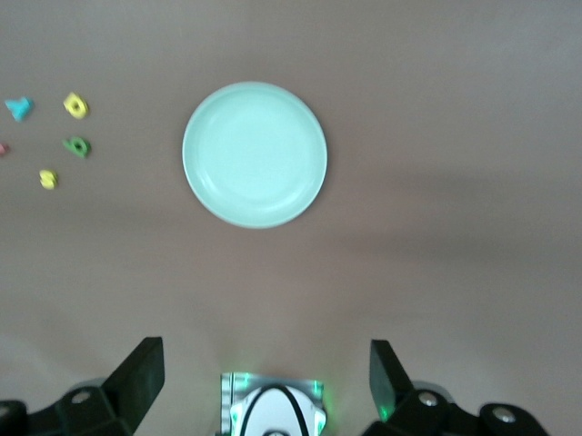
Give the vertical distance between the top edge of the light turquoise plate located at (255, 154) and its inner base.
1.9 cm
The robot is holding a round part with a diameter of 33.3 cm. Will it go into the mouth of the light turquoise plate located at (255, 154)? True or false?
false
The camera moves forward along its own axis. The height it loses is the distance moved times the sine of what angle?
68°
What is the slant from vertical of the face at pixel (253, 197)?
87°
